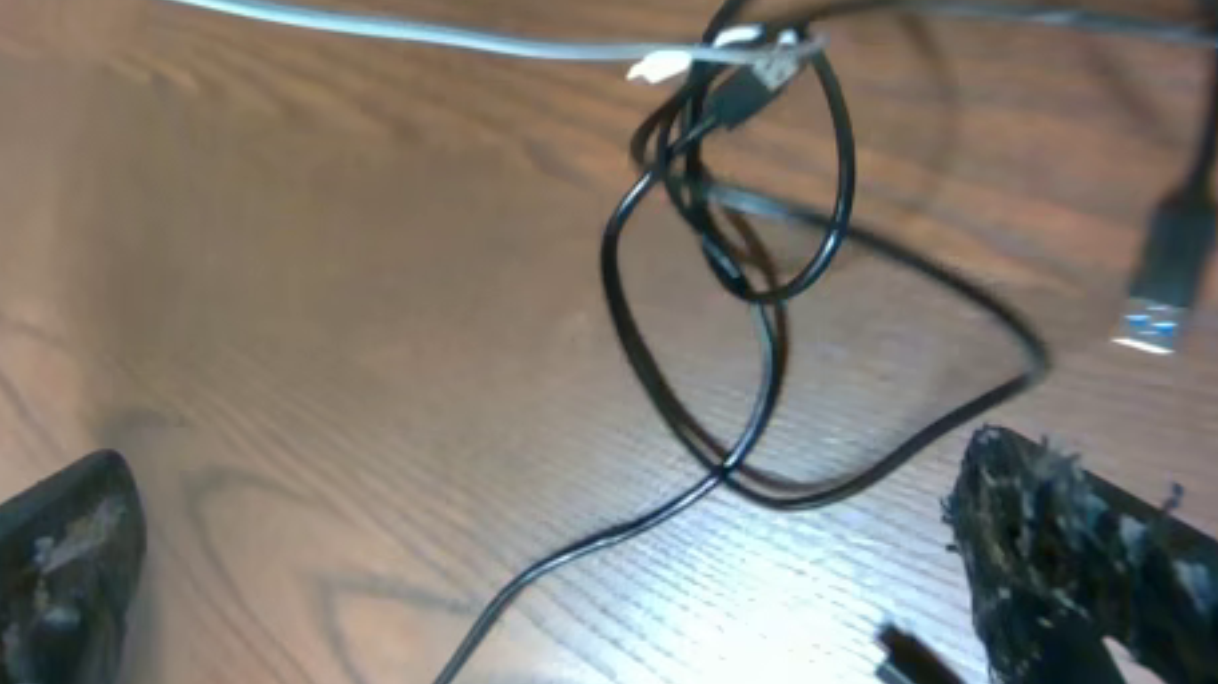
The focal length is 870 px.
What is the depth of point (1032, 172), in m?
0.26
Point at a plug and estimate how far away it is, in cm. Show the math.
Location: (1181, 241)
Edges: (1145, 352), (1197, 189)
Size in the image = √((1197 - 1145)² + (352 - 189)²) = 171 px
Real size ≈ 4.7 cm
Depth = focal length × real size / size in the image = 870 × 4.7 / 171 = 23.9 cm
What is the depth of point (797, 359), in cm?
29.3
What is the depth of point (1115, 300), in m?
0.24
